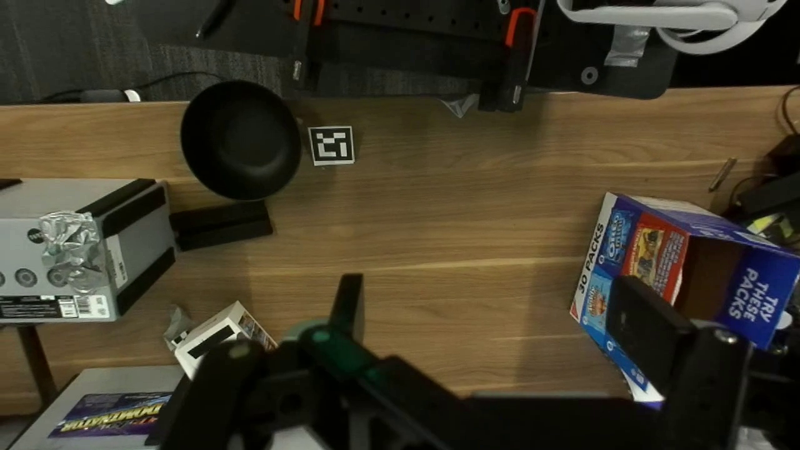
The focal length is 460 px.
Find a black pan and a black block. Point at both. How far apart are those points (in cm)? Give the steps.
Black pan: at (240, 140), depth ~ 72.0 cm
Black block: at (222, 225), depth ~ 76.5 cm
Difference in the image plane ~ 14.2 cm
Depth difference = 76.5 - 72.0 = 4.5 cm
Straight-line distance = sqrt(difference in the image plane**2 + depth difference**2) = sqrt(14.2**2 + 4.5**2) = 14.9 cm
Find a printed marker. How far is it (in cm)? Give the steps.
Position in the image: (332, 146)
Edges: (311, 146), (354, 144)
Span in the image = sqrt((354 - 311)**2 + (146 - 144)**2) = 43 px
True span ~ 6.7 cm
Depth = focal length * true span / span in the image = 460 * 6.7 / 43 = 71.7 cm
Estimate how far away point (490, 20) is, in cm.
60.4
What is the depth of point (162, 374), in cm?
82.9
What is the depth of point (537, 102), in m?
0.730
